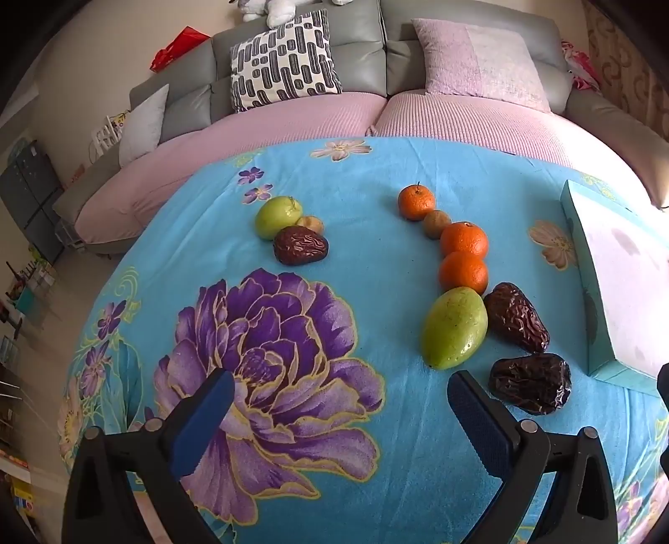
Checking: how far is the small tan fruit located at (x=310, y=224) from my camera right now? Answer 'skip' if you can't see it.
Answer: The z-distance from the camera to the small tan fruit located at (x=310, y=224) is 0.220 m.
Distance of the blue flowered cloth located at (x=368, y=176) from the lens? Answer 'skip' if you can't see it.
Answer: Relative to the camera, the blue flowered cloth located at (x=368, y=176) sits at a depth of 0.277 m.
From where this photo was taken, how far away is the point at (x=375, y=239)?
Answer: The distance between the lens and the point at (x=375, y=239) is 0.217 m.
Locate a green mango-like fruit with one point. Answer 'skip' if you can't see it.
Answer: (x=454, y=327)
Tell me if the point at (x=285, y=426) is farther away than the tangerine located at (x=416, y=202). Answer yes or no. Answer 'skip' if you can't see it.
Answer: no
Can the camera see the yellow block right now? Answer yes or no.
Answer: no
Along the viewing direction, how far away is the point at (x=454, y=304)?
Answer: Along the camera's viewing axis, the point at (x=454, y=304) is 0.135 m out.
